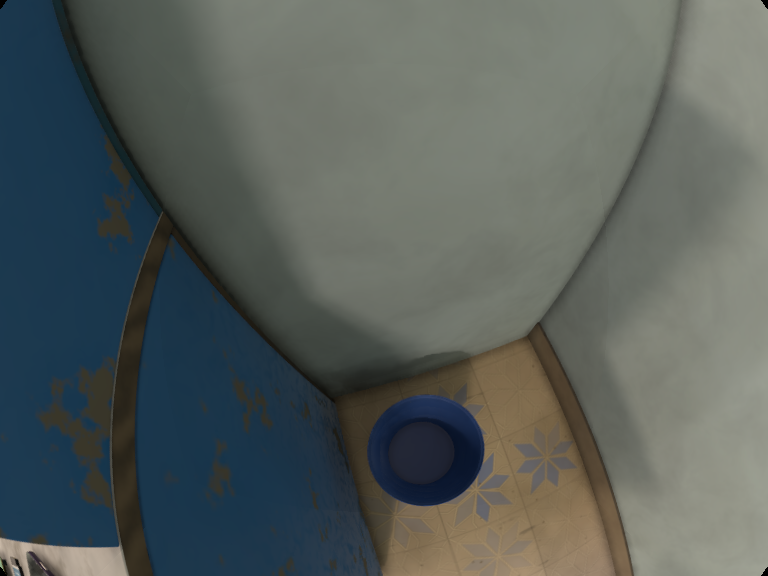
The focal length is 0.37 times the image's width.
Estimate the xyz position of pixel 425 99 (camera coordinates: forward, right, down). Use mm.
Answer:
(220, 38, -172)

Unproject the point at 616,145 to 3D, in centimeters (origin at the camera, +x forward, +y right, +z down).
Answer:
(30.1, 36.2, -22.2)

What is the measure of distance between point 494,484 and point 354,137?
2.901 feet

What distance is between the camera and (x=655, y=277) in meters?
0.360

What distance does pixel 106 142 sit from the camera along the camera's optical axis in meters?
0.128

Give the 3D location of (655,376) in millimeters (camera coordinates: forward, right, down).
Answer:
(377, 557, 181)

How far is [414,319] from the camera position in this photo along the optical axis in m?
0.554

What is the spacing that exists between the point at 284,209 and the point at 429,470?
2.512 feet

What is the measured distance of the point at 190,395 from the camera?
19.8cm

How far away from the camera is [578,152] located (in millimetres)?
304

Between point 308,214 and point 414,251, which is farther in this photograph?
point 414,251

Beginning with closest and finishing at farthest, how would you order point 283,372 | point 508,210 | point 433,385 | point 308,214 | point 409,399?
point 308,214 < point 508,210 < point 283,372 < point 409,399 < point 433,385

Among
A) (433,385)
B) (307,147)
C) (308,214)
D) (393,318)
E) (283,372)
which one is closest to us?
(307,147)

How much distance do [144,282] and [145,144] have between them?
12.4 cm

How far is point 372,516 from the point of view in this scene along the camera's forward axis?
0.627 m

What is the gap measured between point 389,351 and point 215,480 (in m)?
0.498

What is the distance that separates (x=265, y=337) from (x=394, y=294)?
0.224 meters

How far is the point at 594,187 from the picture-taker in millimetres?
371

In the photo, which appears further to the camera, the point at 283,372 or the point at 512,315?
the point at 512,315

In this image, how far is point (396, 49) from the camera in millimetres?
176

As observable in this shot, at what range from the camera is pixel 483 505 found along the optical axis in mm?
613

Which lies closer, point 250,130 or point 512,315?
point 250,130

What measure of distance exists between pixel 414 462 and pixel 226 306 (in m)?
0.676
